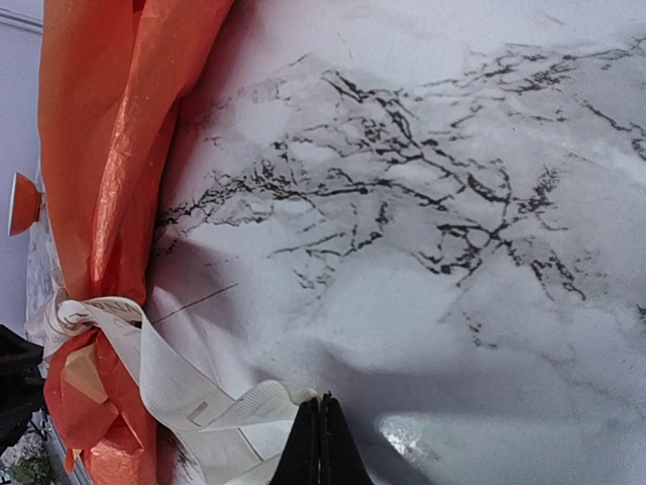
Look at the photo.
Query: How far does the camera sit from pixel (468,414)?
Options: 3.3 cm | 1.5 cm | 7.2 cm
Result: 7.2 cm
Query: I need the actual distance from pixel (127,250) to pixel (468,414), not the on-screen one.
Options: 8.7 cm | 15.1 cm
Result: 15.1 cm
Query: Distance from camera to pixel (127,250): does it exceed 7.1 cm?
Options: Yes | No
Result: Yes
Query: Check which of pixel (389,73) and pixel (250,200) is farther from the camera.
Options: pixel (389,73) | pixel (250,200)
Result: pixel (250,200)
